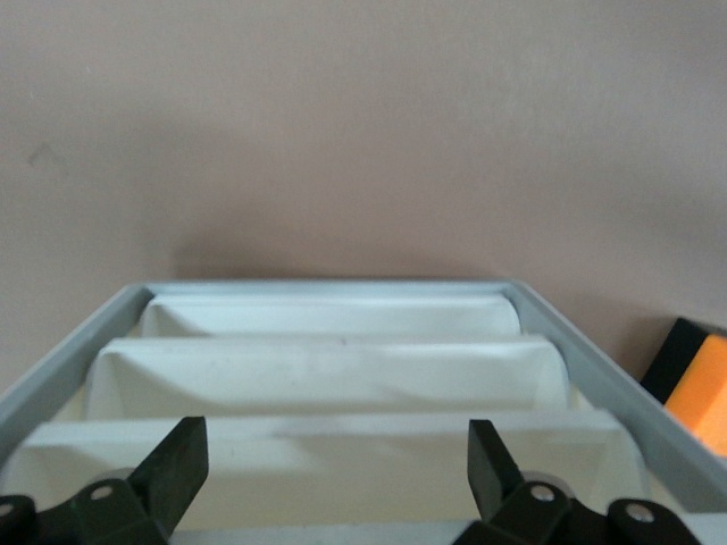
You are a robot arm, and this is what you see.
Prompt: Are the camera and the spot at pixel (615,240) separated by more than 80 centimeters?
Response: No

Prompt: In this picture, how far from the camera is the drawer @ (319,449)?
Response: Around 17.8 centimeters

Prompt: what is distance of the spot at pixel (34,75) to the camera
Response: Around 27.5 centimeters

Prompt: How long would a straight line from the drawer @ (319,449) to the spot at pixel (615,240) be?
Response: Around 26.3 centimeters

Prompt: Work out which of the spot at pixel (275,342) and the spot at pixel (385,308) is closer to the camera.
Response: The spot at pixel (275,342)

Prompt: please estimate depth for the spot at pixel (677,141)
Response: Around 29.5 centimeters

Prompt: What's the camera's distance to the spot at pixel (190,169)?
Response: Around 29.7 centimeters

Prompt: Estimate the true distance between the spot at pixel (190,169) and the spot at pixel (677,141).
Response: Around 33.0 centimeters

